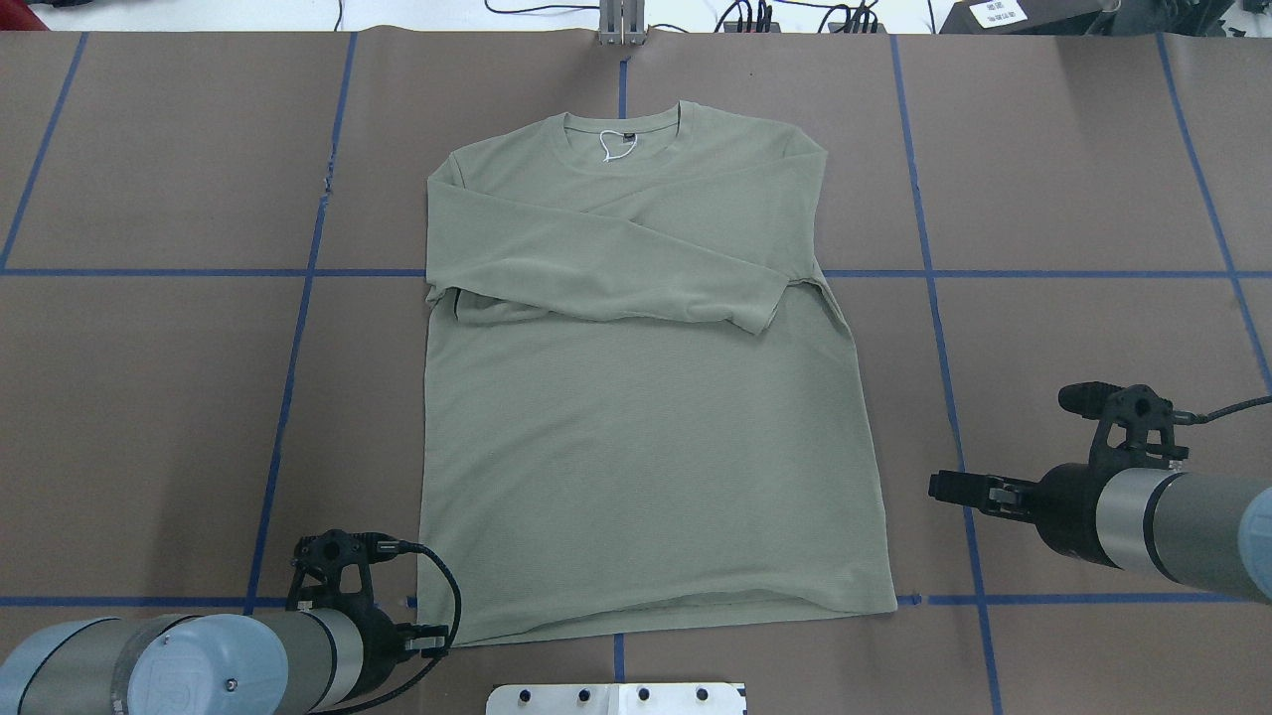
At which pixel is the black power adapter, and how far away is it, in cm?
(965, 16), 111.4 cm
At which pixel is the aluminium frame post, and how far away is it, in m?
(621, 21), 0.990 m
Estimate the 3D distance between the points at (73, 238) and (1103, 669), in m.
1.328
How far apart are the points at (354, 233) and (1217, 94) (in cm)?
125.1
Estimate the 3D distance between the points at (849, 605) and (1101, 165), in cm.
71.8
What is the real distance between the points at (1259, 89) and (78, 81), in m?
1.719
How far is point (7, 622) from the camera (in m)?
0.736
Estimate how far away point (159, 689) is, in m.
0.410
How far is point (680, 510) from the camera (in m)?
0.792
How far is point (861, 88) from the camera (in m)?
1.015
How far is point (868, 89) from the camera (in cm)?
101.4
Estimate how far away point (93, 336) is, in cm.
86.0
